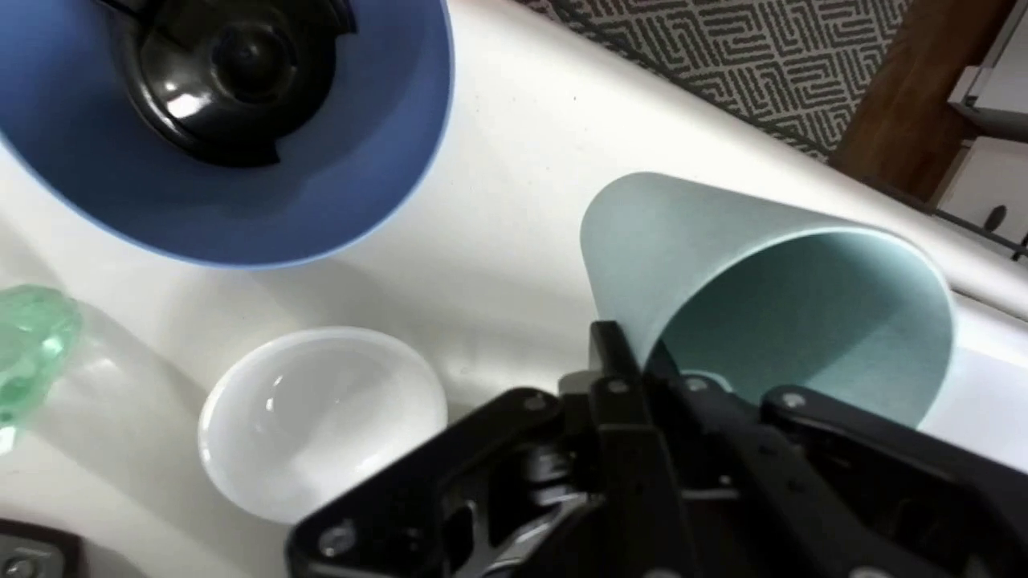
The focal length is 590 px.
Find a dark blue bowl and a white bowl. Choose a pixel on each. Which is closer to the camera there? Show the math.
Dark blue bowl: pixel (385, 160), depth ≈ 29.3 cm
White bowl: pixel (321, 418), depth ≈ 37.7 cm
Depths: 29.3 < 37.7
Answer: dark blue bowl
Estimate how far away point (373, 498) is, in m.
0.093
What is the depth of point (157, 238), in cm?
24.9
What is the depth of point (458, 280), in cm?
37.4
